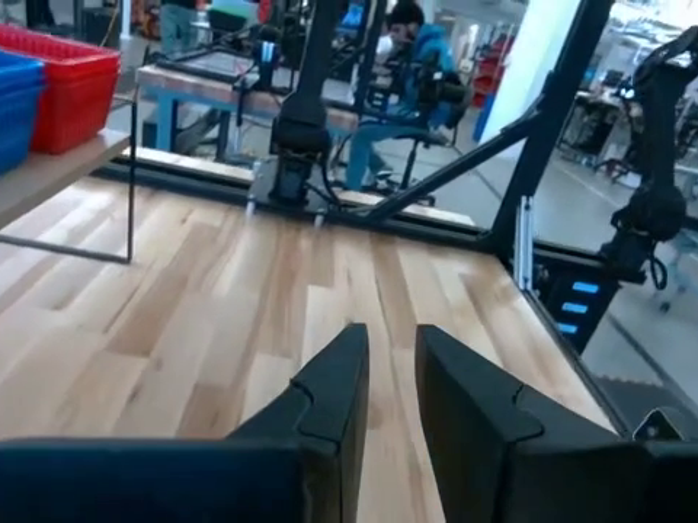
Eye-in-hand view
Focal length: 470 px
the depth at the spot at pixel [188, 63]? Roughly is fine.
roughly 76 in
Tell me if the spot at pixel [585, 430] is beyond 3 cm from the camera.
yes
